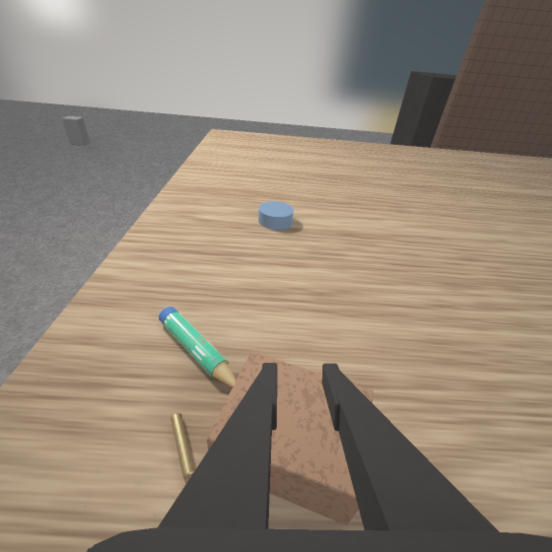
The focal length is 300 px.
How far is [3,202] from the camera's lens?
74.97 inches

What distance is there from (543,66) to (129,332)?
2181 mm

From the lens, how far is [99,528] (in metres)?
0.18

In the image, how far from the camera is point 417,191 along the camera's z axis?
647mm

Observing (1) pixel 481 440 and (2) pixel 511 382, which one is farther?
(2) pixel 511 382

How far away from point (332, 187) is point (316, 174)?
7.4cm

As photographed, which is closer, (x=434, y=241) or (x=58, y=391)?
(x=58, y=391)

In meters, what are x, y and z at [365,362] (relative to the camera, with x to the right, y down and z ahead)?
(0.084, 0.081, 0.287)

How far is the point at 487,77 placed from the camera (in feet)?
5.03

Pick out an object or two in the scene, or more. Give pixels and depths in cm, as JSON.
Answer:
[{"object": "cylinder", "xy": [275, 215], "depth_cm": 46.3}, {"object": "box", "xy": [301, 441], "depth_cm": 18.2}, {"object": "marker", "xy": [197, 345], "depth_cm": 26.6}]

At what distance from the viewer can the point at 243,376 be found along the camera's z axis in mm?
214

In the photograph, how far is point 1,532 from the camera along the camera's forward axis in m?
0.17

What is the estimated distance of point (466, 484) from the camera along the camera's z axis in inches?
8.33

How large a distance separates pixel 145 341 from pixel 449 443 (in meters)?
0.27

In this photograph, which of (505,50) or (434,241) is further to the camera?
(505,50)

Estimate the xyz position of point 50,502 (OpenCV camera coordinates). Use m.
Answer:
(-0.138, 0.139, 0.187)

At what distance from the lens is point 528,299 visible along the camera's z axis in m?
0.38

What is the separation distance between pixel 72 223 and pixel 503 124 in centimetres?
247.9
